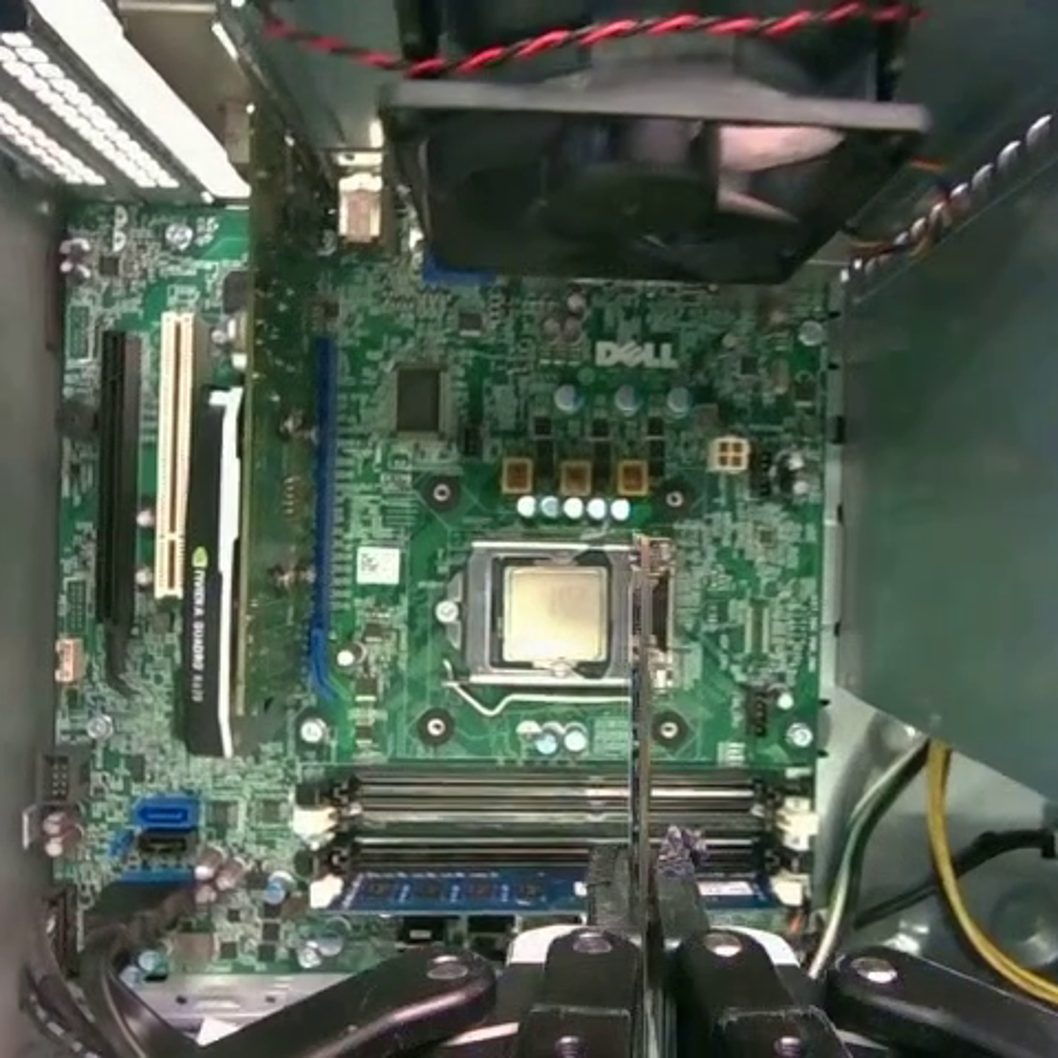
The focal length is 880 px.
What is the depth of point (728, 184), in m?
0.199
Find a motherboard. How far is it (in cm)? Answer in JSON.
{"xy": [371, 486], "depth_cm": 27.9}
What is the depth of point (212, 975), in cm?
27.5
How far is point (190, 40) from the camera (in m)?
0.180
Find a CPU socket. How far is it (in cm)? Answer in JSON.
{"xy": [547, 607], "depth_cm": 27.7}
